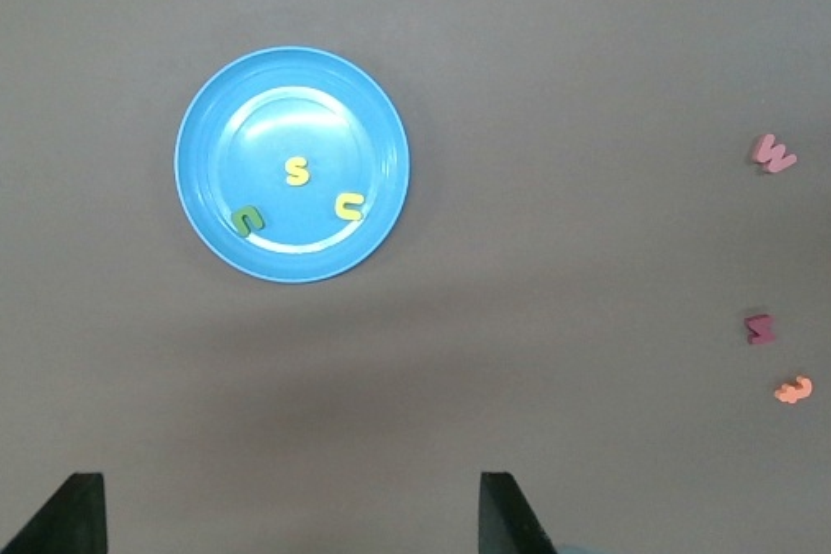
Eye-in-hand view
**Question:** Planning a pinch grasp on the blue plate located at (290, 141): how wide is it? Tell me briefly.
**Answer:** The physical width of the blue plate located at (290, 141) comes out to 19.7 cm.

